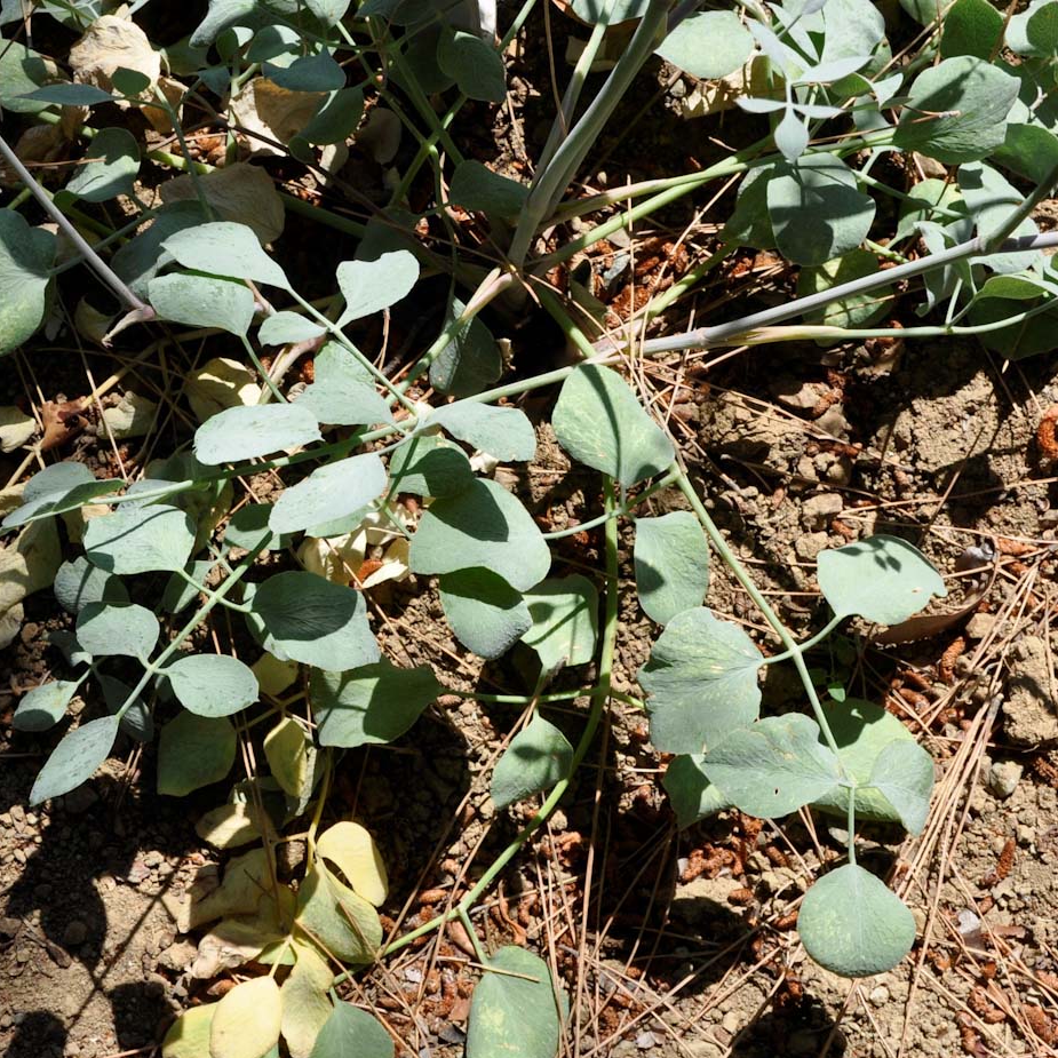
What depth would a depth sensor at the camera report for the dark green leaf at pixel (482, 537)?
The dark green leaf at pixel (482, 537) sits about 44.9cm away.

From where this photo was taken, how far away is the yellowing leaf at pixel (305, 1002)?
Roughly 49.5cm from the viewpoint.

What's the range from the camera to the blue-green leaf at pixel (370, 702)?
It's roughly 48.6cm from the lens.

